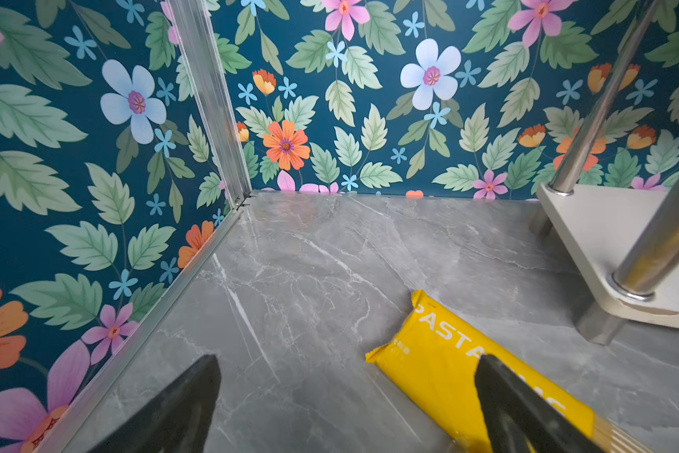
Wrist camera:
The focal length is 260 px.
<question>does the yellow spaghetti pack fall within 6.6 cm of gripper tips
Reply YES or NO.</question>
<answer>NO.</answer>
